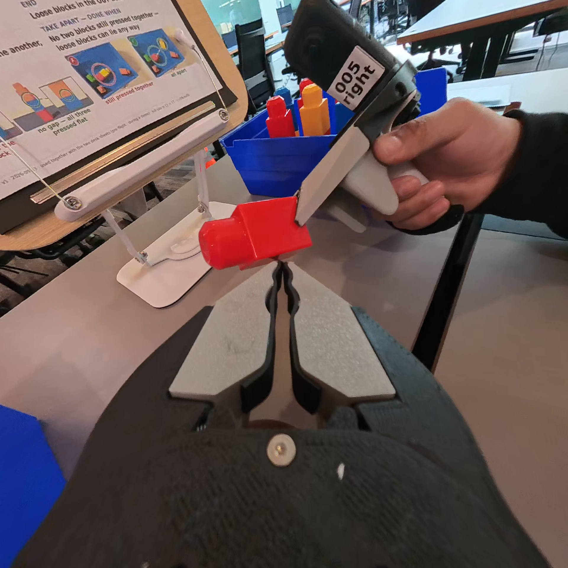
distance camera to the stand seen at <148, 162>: 23.9 centimeters
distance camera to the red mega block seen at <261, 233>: 12.7 centimeters
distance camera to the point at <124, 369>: 26.8 centimeters
